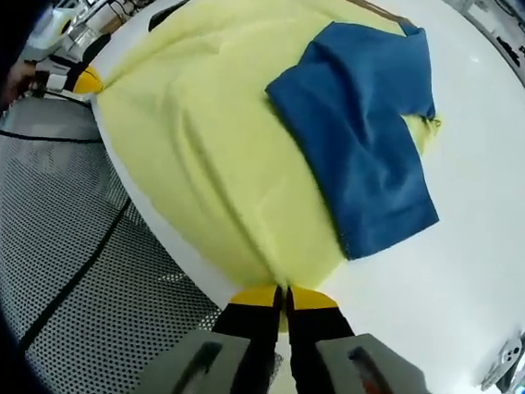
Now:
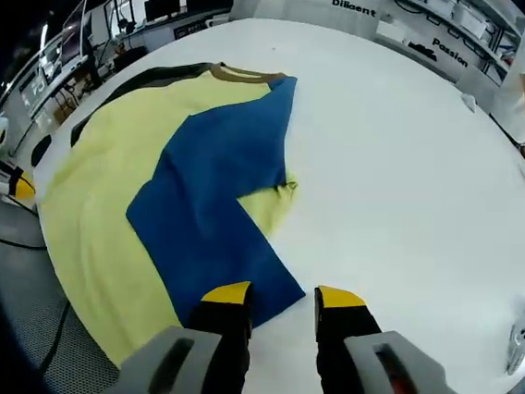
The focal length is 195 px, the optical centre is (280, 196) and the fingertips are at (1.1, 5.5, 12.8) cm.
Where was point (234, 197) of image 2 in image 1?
[397, 111]
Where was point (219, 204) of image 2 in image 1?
[384, 112]
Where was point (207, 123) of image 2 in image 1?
[358, 35]
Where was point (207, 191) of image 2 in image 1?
[372, 96]
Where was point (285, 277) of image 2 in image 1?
[428, 200]
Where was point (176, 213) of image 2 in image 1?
[338, 104]
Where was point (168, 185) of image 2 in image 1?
[324, 75]
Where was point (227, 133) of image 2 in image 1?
[383, 52]
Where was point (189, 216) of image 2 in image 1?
[355, 112]
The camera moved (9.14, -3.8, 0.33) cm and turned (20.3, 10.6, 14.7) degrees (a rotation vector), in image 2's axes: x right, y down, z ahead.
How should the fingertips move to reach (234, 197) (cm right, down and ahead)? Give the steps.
In image 1: (397, 111)
Lens distortion: too large to triangulate
Estimated depth ~ 16.0 cm
Right of the camera = (x - centre x) * depth / focal length = (234 - 280) * 16.0 / 195 = -3.8 cm
Down from the camera = (y - centre y) * depth / focal length = (197 - 196) * 16.0 / 195 = 0.1 cm
Offset = (right, down, depth) - fingertips = (-3.8, 0.1, 16.0) - (1.1, 5.5, 12.8) = (-4.9, -5.4, 3.2) cm
Between the fingers? no
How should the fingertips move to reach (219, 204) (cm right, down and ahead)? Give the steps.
In image 1: (384, 112)
Lens distortion: too large to triangulate
Estimated depth ~ 15.6 cm
Right of the camera = (x - centre x) * depth / focal length = (219 - 280) * 15.6 / 195 = -4.9 cm
Down from the camera = (y - centre y) * depth / focal length = (204 - 196) * 15.6 / 195 = 0.6 cm
Offset = (right, down, depth) - fingertips = (-4.9, 0.6, 15.6) - (1.1, 5.5, 12.8) = (-6.0, -4.9, 2.8) cm
Between the fingers? no
